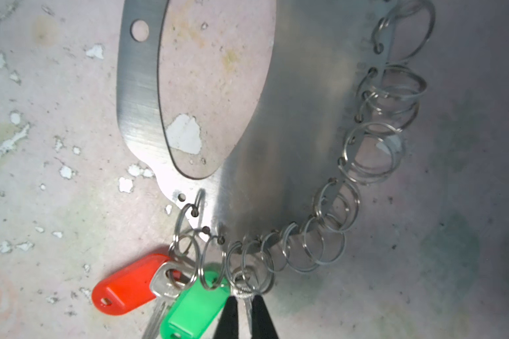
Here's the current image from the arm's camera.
Before approaching the green-tagged key at pixel (193,312), the arm must first move 2.2 cm left and 1.3 cm down.
The image puts the red-tagged key at pixel (123,291) at a depth of 11.7 cm.
Only counting the approach direction, the green-tagged key at pixel (193,312) is forward of the fingertip plane by 0.8 cm.
Taken left-right from the claw, the red-tagged key at pixel (123,291) is located 6.1 cm left.
